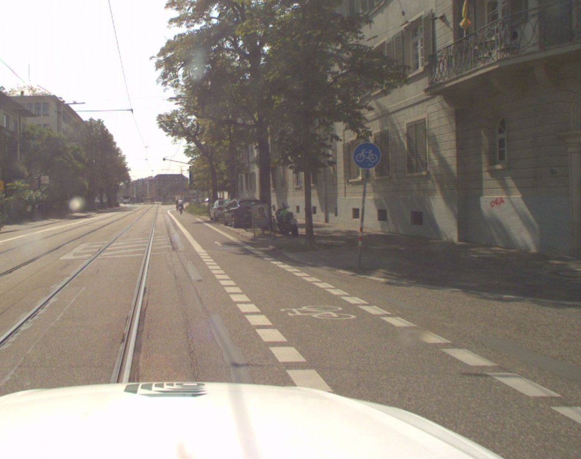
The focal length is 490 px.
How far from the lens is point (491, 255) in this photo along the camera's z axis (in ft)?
43.8

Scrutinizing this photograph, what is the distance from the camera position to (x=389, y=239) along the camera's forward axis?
56.9 ft

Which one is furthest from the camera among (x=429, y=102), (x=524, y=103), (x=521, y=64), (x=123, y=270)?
(x=429, y=102)

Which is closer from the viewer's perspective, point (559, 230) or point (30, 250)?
point (559, 230)

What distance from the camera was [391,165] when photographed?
19.8 metres

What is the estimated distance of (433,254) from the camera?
1391 centimetres

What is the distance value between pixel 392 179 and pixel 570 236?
7.48 meters

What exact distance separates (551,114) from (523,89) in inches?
35.0

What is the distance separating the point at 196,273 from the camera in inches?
403

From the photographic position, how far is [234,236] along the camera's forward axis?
2086cm

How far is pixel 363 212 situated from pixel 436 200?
5589mm

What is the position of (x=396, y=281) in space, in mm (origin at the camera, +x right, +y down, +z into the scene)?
(1910, 977, 10737)

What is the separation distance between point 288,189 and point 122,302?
92.3ft

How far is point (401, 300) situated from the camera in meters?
8.50

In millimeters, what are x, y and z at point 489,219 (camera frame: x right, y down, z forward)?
(5032, -319, 15224)

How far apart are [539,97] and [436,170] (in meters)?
4.18

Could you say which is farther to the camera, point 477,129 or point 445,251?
point 477,129

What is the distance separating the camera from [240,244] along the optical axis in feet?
57.3

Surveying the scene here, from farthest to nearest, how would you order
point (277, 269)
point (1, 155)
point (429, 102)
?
point (1, 155), point (429, 102), point (277, 269)

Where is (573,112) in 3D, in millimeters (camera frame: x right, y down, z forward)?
(5948, -2622, 12872)

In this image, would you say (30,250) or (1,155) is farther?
(1,155)

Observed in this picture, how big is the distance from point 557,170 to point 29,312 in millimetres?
11880

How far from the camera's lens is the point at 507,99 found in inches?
561
